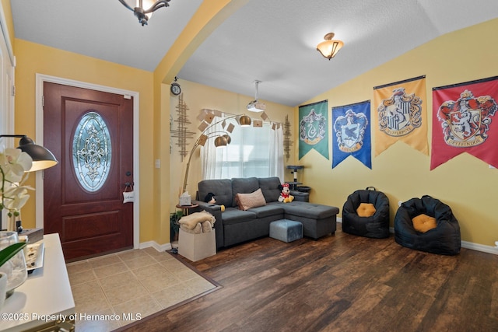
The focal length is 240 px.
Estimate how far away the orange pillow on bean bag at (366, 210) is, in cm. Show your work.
Opposite edges: (356, 210), (375, 210)
Physical size ≈ 34.9 cm
Size in the image = 375 - 356 = 19 px
Distance from the camera = focal length · physical size / size in the image = 240 · 34.9 / 19 = 440.8 cm
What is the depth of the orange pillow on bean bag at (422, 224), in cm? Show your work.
Opposite edges: (412, 223), (436, 223)
Physical size ≈ 37.9 cm
Size in the image = 436 - 412 = 24 px
Distance from the camera = focal length · physical size / size in the image = 240 · 37.9 / 24 = 379.0 cm
